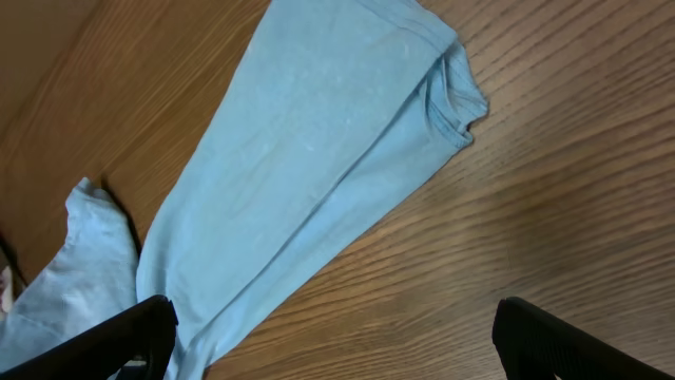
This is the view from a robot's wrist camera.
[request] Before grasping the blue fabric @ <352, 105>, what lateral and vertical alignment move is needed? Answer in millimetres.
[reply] right by 14, then up by 17
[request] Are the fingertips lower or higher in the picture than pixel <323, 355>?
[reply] higher
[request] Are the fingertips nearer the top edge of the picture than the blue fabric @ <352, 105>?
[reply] no
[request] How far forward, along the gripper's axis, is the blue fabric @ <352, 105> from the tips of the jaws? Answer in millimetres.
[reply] 211
